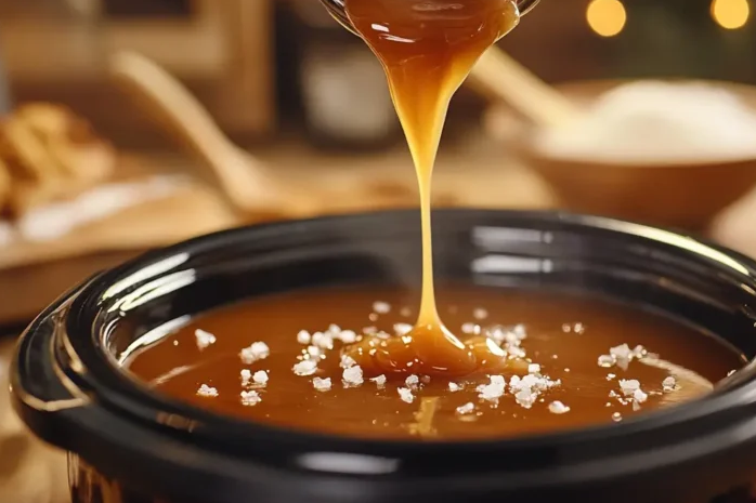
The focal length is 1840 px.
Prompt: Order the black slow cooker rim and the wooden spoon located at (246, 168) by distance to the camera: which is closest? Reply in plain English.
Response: Comparing the black slow cooker rim and the wooden spoon located at (246, 168), the smaller distance from the camera belongs to the black slow cooker rim.

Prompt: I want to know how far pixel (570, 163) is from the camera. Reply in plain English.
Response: From where the picture was taken, pixel (570, 163) is about 800 millimeters away.

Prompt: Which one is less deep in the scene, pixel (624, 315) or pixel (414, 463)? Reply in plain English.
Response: Depth-wise, of pixel (624, 315) and pixel (414, 463), the nearer is pixel (414, 463).

